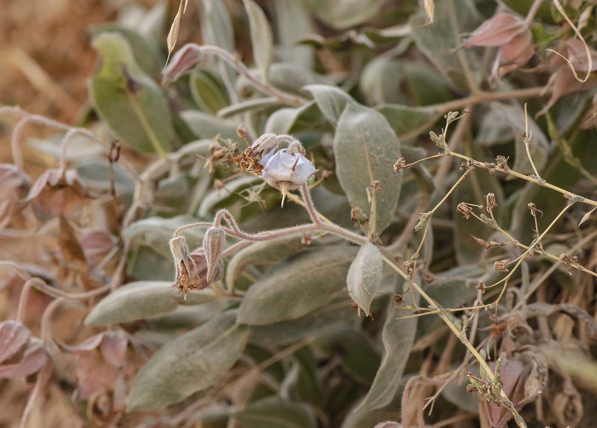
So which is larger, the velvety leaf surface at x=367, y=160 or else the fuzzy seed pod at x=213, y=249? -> In real life, the velvety leaf surface.
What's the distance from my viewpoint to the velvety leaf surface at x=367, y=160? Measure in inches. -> Somewhere near 10.4 in.
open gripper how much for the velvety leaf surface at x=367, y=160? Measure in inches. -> I'd estimate 0.9 in.
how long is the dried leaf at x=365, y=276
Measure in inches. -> 0.9 in.
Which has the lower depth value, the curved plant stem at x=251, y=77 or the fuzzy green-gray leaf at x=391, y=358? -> The fuzzy green-gray leaf is closer to the camera.
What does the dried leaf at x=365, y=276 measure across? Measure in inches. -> About 0.4 in.
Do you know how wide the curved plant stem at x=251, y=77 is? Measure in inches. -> 0.1 in or so.
